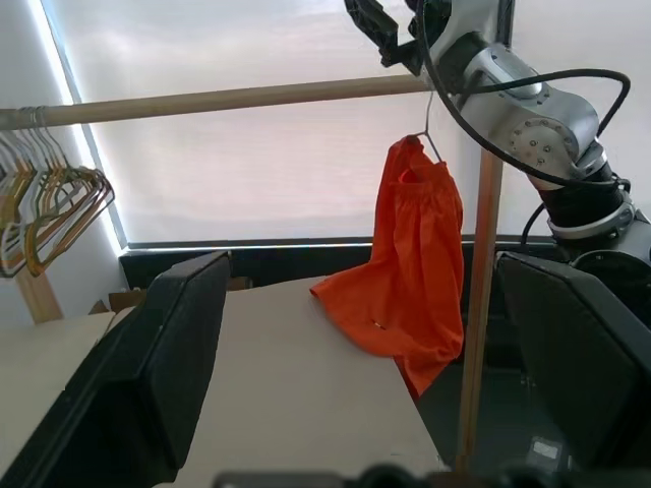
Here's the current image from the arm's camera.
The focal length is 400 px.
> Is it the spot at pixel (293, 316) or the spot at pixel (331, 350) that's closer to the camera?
The spot at pixel (331, 350)
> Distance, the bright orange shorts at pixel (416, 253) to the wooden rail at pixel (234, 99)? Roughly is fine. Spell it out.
Three hundred seventy-two millimetres
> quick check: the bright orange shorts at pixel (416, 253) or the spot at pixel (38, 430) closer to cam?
The spot at pixel (38, 430)
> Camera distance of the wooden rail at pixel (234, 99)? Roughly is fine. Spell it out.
Six hundred thirty-two millimetres
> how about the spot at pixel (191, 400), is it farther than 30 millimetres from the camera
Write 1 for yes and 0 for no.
1
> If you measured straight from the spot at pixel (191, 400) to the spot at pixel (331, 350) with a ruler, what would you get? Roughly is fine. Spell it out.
Four hundred sixty-one millimetres
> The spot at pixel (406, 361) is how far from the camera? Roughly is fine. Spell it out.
Four hundred ninety-five millimetres
